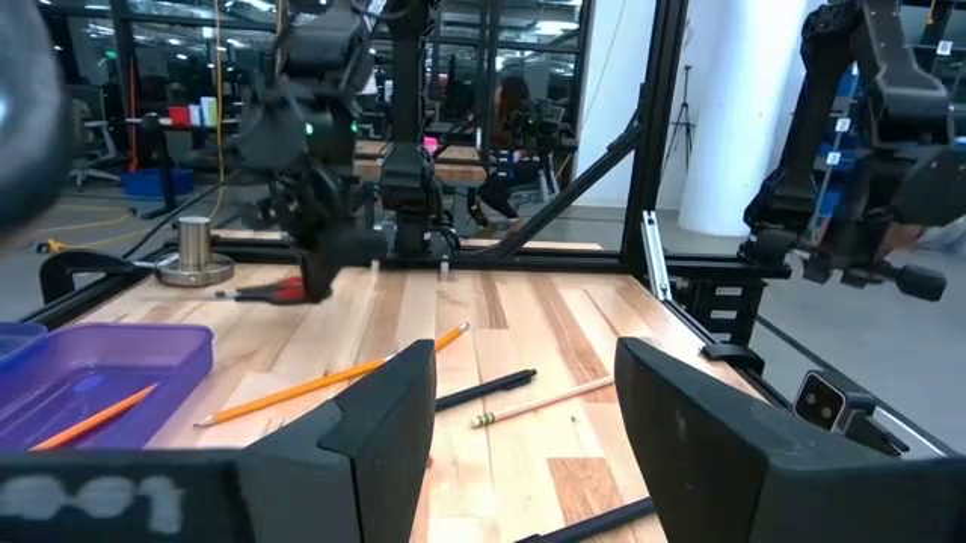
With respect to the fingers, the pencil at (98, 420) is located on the left.
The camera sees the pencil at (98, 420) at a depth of 369 mm.
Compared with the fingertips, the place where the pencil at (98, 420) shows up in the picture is lower.
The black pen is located 373 mm from the end effector's fingertips.
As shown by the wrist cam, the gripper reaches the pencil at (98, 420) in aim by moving down.
